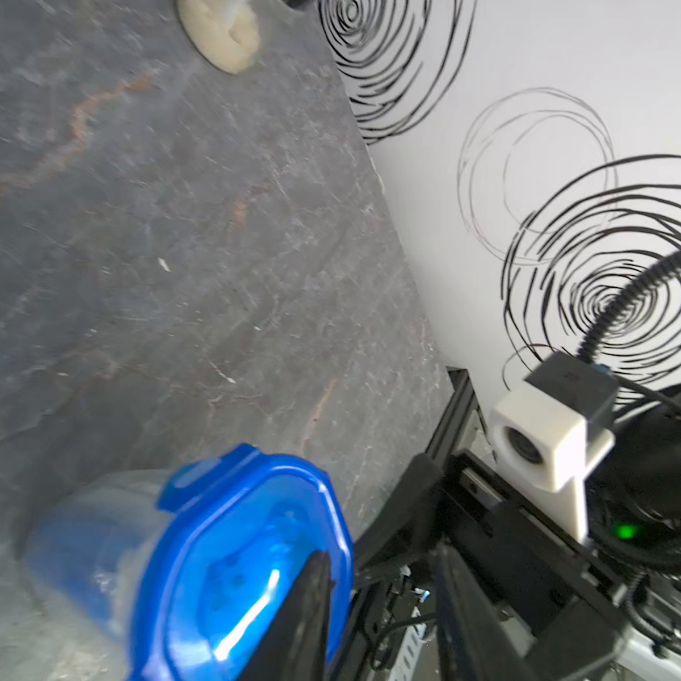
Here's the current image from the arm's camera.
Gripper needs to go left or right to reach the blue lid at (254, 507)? Left
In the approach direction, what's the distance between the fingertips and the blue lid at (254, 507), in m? Approx. 0.030 metres
